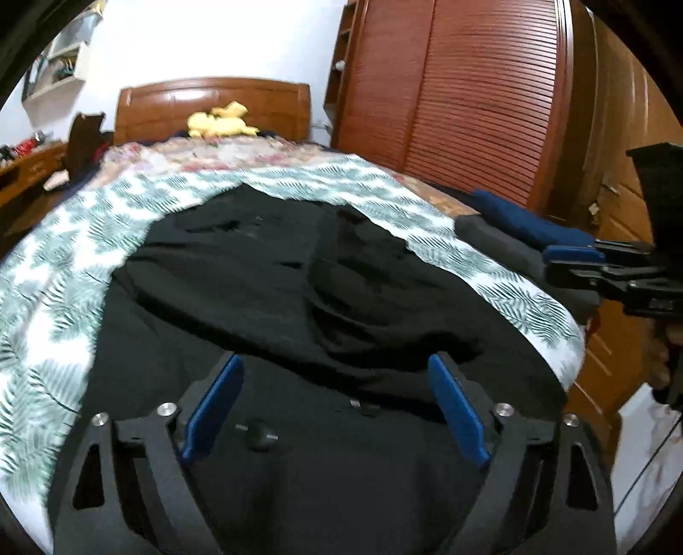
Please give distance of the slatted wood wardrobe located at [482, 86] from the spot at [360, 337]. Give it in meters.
1.025 m
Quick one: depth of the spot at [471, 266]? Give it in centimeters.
44.2 cm
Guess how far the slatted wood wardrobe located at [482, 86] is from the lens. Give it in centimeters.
63.5 cm
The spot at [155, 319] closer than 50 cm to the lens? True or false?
true
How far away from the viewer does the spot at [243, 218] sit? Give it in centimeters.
43.2 cm
